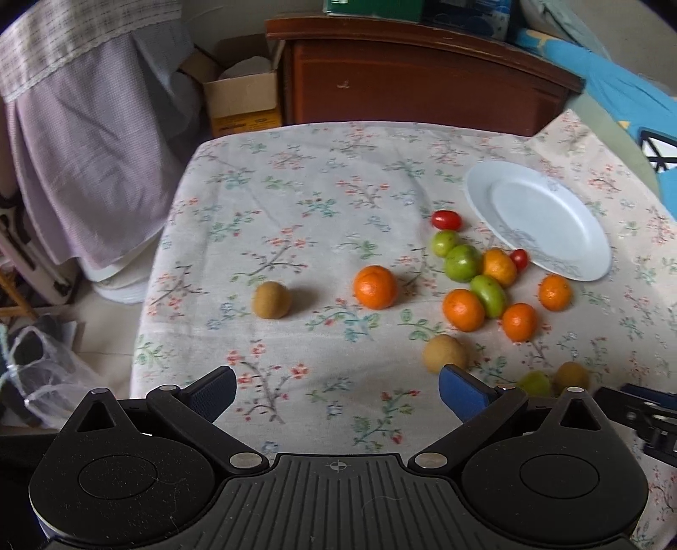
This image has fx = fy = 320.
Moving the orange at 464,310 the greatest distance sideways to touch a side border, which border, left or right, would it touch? left
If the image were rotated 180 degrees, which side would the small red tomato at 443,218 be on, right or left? left
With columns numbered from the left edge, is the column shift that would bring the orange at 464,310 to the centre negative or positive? negative
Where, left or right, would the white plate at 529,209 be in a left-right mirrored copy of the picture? left
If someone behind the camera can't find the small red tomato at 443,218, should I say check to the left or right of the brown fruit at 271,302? right
